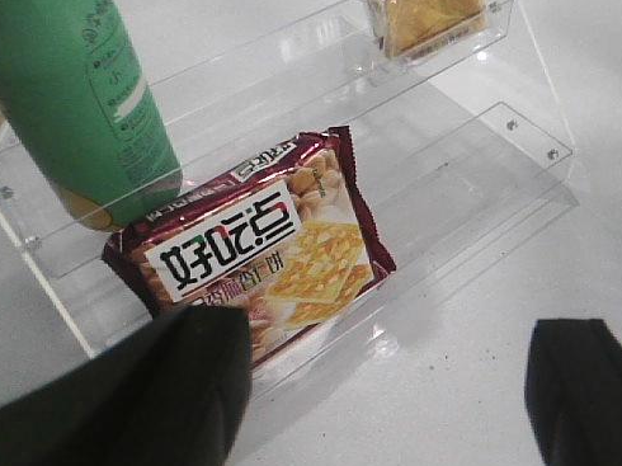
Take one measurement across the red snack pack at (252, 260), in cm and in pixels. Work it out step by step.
Physical size ≈ 13.3 cm
Edge pixels: (155, 314), (363, 200)
Apparent size = sqrt((363 - 155)^2 + (314 - 200)^2) = 237 px
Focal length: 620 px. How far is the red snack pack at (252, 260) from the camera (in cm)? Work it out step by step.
Depth = focal length * physical size / apparent size = 620 * 13.3 / 237 = 34.8 cm
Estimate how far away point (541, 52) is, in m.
0.60
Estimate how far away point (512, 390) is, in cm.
38.8
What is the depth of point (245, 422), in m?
0.38
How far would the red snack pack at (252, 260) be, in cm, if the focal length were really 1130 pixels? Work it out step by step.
Depth = focal length * physical size / apparent size = 1130 * 13.3 / 237 = 63.4 cm
